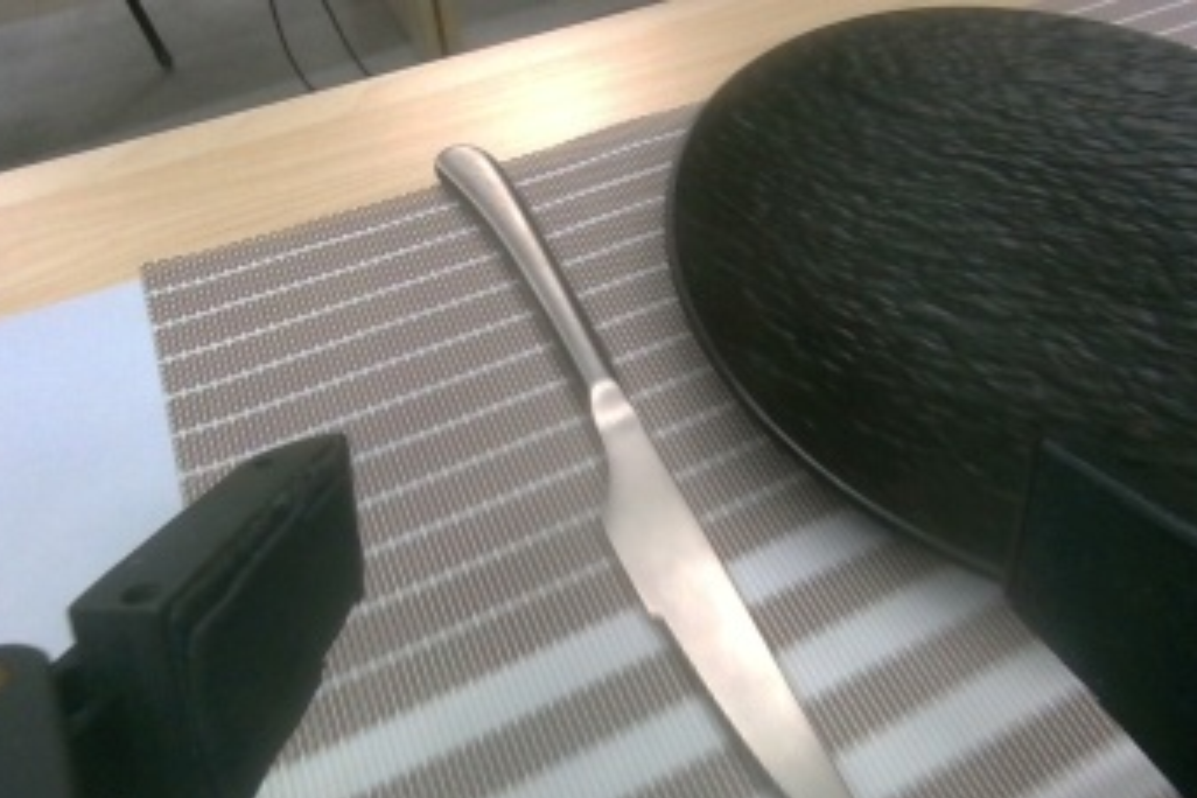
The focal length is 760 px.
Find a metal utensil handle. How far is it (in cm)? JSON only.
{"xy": [467, 169], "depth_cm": 23.2}
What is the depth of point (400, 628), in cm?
16.5
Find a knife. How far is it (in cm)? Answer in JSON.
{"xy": [673, 568], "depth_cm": 17.1}
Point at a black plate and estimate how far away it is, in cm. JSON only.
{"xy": [1009, 204], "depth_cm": 22.1}
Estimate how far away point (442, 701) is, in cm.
15.7
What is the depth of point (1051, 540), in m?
0.087
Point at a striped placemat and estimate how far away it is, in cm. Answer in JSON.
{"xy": [509, 719], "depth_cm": 15.6}
